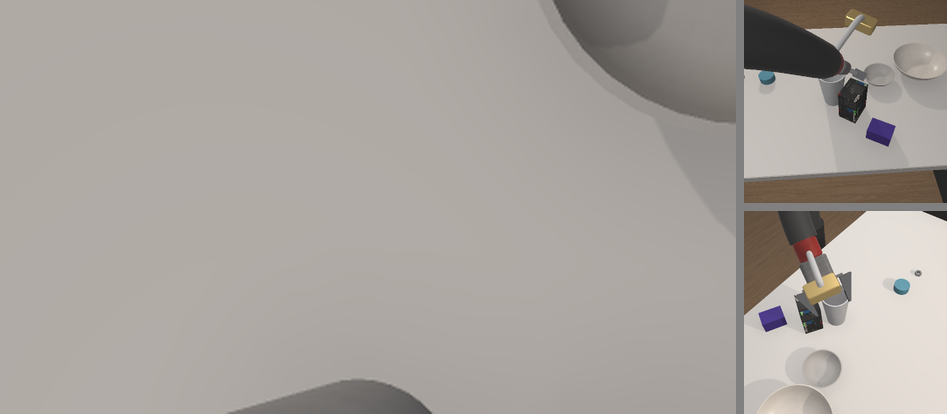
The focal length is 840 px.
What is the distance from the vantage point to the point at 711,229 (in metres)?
0.20

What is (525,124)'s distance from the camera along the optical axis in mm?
215

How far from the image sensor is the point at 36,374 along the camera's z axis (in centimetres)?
24.1

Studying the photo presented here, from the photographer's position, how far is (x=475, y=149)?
218mm

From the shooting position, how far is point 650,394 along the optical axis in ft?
0.68

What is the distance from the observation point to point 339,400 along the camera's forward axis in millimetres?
172

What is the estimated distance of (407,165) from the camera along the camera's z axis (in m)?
0.22
